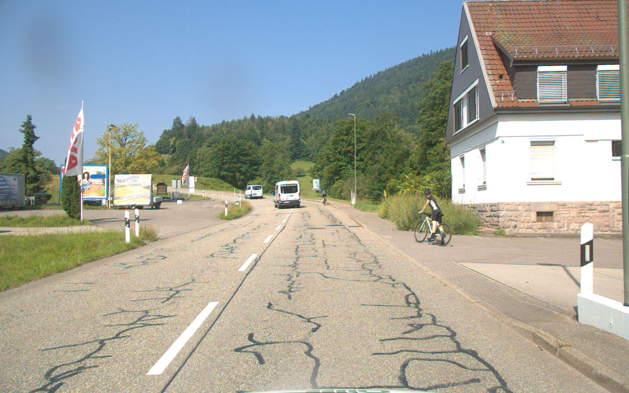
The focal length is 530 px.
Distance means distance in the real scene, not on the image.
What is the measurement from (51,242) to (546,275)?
1415 centimetres

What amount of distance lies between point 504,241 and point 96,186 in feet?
123

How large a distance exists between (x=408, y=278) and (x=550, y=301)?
2678 mm

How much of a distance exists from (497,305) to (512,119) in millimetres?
15195

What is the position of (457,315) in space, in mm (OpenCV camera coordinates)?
(1733, 1474, 6667)

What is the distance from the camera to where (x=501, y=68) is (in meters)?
22.7

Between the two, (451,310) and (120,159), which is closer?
(451,310)

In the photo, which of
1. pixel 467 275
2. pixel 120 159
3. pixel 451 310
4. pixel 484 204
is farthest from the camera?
pixel 120 159

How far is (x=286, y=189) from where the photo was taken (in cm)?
4738

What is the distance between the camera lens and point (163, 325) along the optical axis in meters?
6.20

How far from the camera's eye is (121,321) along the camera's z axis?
6.47 meters

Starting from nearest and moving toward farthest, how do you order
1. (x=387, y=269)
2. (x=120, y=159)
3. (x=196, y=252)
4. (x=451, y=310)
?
(x=451, y=310), (x=387, y=269), (x=196, y=252), (x=120, y=159)

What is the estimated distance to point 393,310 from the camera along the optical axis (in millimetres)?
6872

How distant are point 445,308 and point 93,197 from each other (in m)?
45.9

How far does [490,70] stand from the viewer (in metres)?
22.6

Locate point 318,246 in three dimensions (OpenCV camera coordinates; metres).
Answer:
(-0.02, 1.40, 14.74)

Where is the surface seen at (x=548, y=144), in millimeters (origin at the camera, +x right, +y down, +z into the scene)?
(9392, -1904, 21690)

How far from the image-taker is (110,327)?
20.4ft

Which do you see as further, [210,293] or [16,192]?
[16,192]

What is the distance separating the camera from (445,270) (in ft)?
33.7

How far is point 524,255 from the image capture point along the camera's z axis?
13484mm

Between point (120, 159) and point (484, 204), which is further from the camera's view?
point (120, 159)

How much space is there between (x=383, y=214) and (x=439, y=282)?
20498mm
